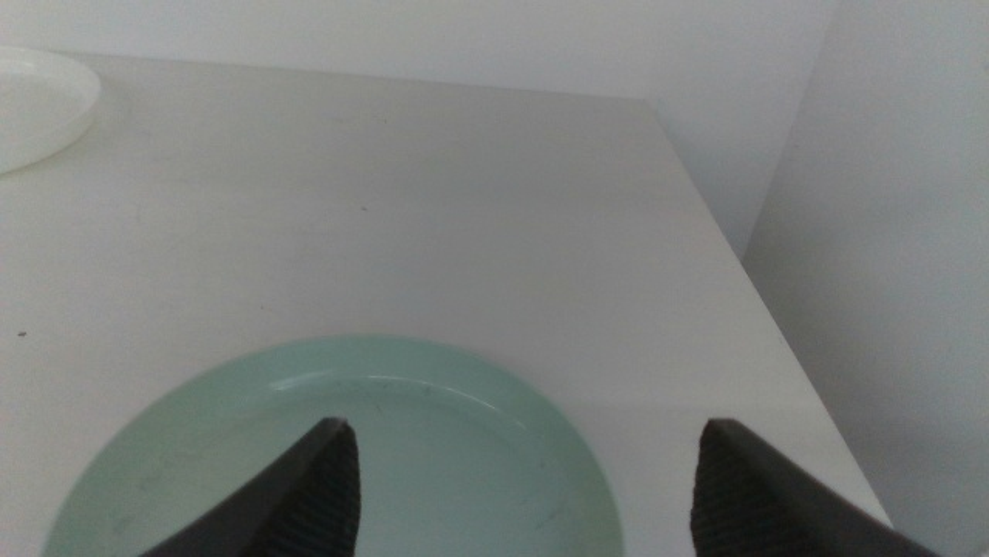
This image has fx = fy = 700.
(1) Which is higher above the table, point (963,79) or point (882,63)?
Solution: point (963,79)
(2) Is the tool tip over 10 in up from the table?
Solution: no
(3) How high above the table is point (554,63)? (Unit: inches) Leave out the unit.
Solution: 0.9
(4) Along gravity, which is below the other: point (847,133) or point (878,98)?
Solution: point (847,133)
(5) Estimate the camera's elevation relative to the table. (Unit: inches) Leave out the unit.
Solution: 8.8
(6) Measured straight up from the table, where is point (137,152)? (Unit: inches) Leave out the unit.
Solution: 0.0
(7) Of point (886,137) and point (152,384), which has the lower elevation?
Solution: point (152,384)
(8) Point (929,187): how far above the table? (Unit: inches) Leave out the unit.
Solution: 1.1
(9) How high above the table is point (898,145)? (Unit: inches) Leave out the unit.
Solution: 1.4
